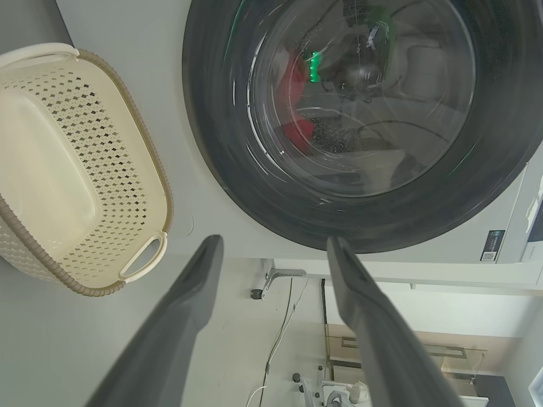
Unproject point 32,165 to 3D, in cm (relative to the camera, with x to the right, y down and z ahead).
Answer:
(-33.9, -5.4, 39.2)

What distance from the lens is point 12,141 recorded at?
0.366 m

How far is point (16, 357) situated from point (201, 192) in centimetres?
34.3

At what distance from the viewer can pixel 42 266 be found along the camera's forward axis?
277mm

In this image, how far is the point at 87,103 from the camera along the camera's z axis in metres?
0.380

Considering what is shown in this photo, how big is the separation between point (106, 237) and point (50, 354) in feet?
0.680

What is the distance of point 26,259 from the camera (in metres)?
0.270

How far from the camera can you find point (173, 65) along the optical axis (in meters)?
0.383

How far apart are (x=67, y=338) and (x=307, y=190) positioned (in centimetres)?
45.5

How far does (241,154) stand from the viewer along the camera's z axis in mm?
418

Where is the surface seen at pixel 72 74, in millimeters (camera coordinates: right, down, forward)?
(-254, -165, 350)

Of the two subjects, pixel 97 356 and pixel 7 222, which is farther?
pixel 97 356

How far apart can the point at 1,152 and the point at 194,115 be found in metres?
0.253

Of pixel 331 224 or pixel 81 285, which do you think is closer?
pixel 81 285

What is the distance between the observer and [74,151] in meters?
0.424

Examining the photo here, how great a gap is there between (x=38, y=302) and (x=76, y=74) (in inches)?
12.92

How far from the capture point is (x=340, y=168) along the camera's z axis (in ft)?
1.420

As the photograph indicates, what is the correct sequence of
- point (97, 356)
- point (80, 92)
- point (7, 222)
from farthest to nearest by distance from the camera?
1. point (97, 356)
2. point (80, 92)
3. point (7, 222)

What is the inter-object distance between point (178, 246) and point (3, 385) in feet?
1.051

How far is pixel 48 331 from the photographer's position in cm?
42.1

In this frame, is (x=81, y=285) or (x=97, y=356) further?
(x=97, y=356)

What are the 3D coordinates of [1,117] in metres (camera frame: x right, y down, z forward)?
(-0.351, -0.112, 0.353)

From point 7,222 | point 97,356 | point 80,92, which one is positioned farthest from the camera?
point 97,356
